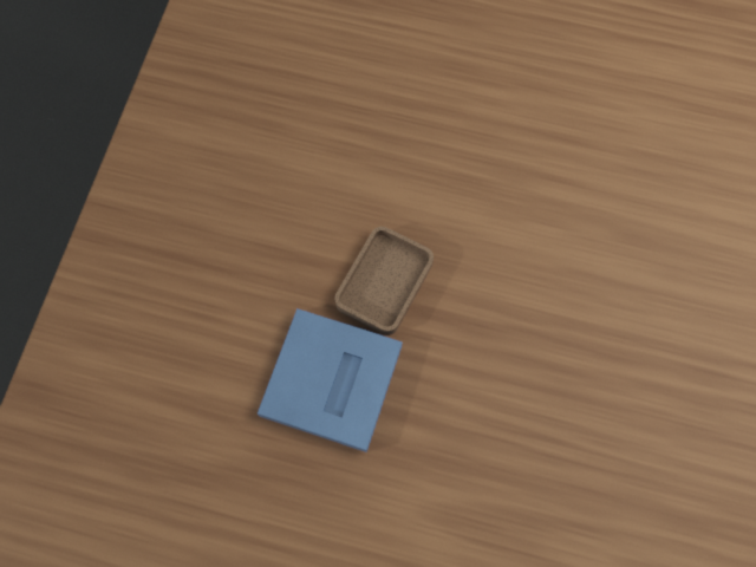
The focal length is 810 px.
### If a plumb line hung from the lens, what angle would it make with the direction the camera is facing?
Approx. 19°.

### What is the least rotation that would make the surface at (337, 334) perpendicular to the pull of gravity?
Approx. 0°.

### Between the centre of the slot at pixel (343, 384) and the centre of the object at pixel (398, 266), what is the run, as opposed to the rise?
Approx. 83 millimetres.

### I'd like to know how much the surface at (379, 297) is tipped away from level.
Approx. 0°.

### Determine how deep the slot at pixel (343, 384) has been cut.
Approx. 4 millimetres.

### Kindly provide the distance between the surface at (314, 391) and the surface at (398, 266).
Approx. 111 millimetres.

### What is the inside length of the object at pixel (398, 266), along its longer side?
Approx. 64 millimetres.

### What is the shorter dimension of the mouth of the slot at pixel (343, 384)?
Approx. 14 millimetres.

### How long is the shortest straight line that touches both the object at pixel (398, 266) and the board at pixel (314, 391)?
Approx. 4 millimetres.

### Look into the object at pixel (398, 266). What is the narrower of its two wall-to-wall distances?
Approx. 44 millimetres.

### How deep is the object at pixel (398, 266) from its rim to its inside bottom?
Approx. 10 millimetres.

